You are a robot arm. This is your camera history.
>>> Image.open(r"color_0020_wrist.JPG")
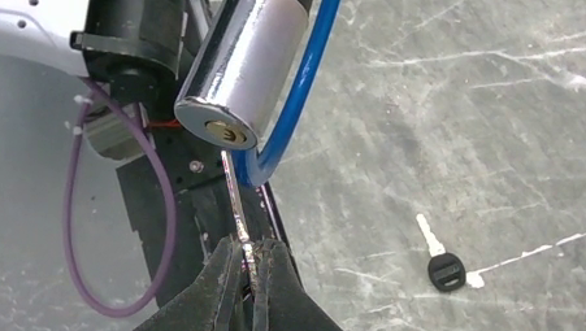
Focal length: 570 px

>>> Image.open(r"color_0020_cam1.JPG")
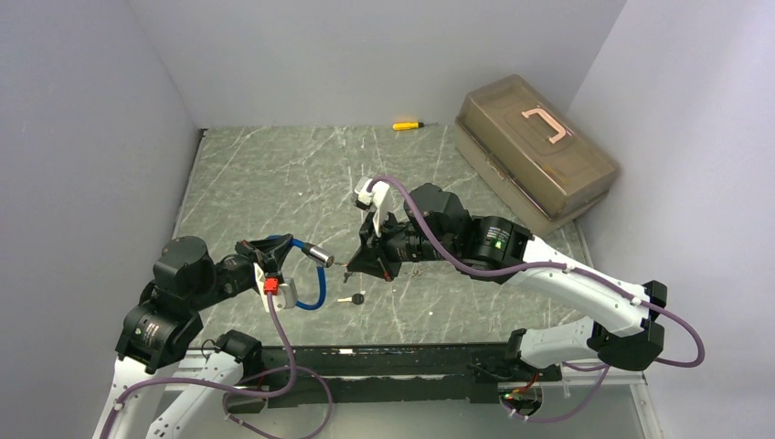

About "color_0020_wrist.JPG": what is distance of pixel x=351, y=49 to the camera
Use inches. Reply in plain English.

The camera sees pixel x=351, y=49 at a depth of 20.0 inches.

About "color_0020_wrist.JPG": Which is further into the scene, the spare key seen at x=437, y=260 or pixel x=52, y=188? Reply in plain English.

Between the spare key seen at x=437, y=260 and pixel x=52, y=188, the more distant from the lens is pixel x=52, y=188.

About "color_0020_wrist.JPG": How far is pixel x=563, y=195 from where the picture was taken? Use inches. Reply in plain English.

The depth of pixel x=563, y=195 is 17.1 inches.

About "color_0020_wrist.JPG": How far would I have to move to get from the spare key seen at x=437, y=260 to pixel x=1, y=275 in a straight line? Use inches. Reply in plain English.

The estimated distance from pixel x=1, y=275 to the spare key seen at x=437, y=260 is 16.0 inches.

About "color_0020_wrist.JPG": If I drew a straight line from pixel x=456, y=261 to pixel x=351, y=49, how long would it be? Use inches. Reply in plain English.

Going straight from pixel x=456, y=261 to pixel x=351, y=49 covers 8.1 inches.

